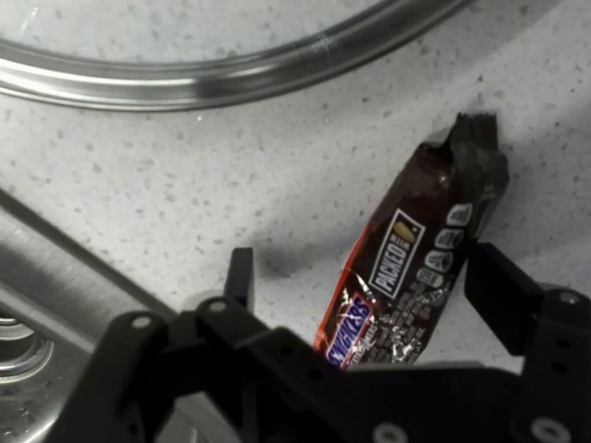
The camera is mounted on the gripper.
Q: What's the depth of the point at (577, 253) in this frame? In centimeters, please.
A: 17.9 cm
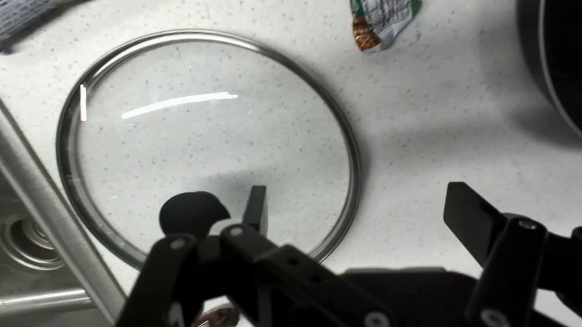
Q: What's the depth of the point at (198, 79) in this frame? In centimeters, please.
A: 27.5 cm
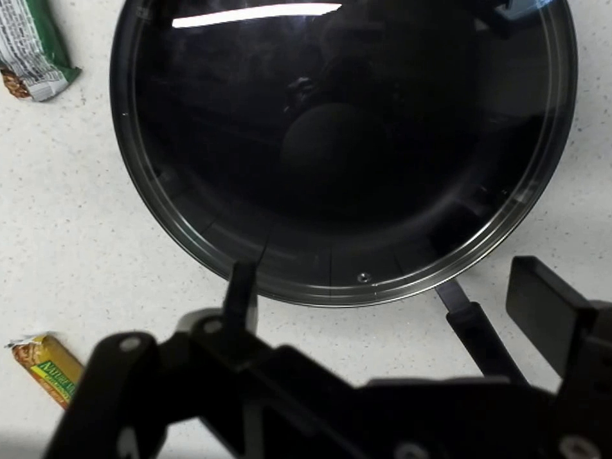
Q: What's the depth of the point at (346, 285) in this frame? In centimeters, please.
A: 36.5 cm
